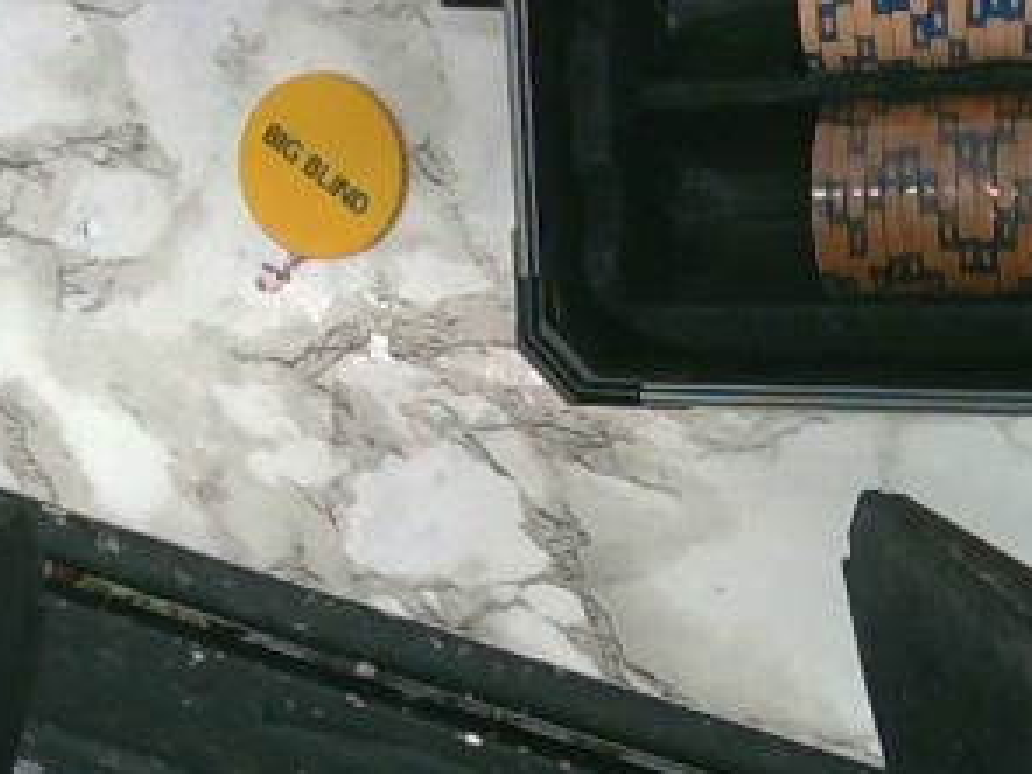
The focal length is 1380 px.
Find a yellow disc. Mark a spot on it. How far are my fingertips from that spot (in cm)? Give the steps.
Where the fingertips would meet: at (442, 526), depth ≈ 14.9 cm
Yellow disc: at (327, 159), depth ≈ 35.3 cm
Forward = object depth - fingertip depth = 35.3 - 14.9 = 20.4 cm
Right of the fingertips ≈ -3.8 cm
Down from the fingertips ≈ -6.7 cm
Straight-line distance = √(forward² + right² + down²) = √(20.4² + (-3.8)² + (-6.7)²) = 21.8 cm
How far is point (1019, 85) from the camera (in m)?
0.266
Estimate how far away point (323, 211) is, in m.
0.356
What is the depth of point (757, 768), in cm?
34.7
